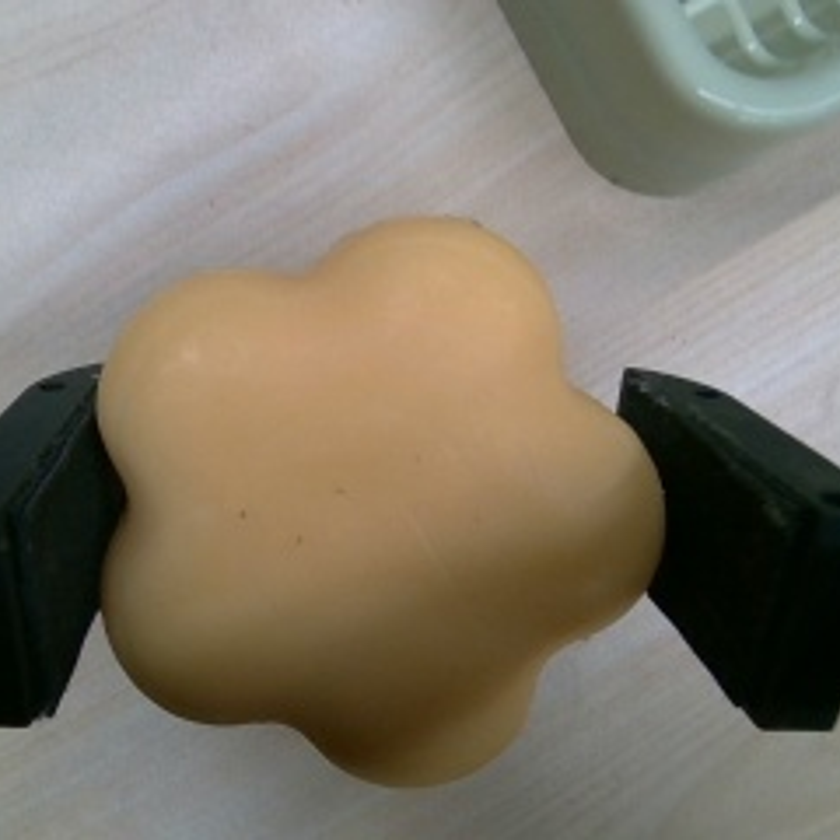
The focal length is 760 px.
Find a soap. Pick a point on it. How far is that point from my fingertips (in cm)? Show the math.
Where the fingertips would meet: at (387, 463), depth ~ 11.2 cm
Soap: at (393, 523), depth ~ 7.9 cm
Forward = object depth - fingertip depth = 7.9 - 11.2 = -3.3 cm
Right of the fingertips ~ -0.3 cm
Down from the fingertips ~ 0.4 cm
Straight-line distance = sqrt(forward**2 + right**2 + down**2) = sqrt((-3.3)**2 + (-0.3)**2 + 0.4**2) = 3.3 cm
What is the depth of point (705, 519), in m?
0.084
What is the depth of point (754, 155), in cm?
12.2
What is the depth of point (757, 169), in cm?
14.3
